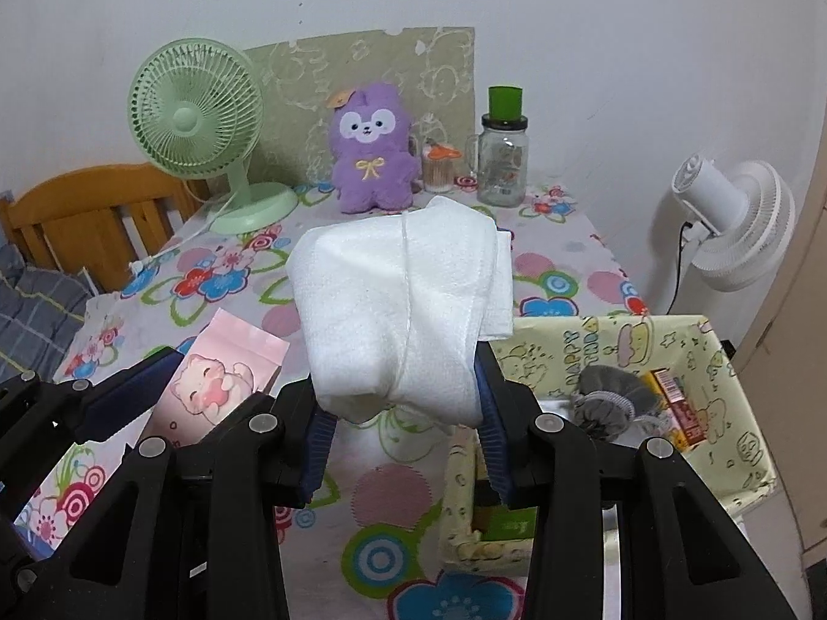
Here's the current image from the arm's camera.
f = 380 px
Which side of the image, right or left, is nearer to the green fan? left
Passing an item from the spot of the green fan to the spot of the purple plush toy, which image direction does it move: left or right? right
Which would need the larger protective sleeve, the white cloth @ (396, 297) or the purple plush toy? the purple plush toy
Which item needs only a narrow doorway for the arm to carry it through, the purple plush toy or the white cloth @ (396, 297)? the white cloth
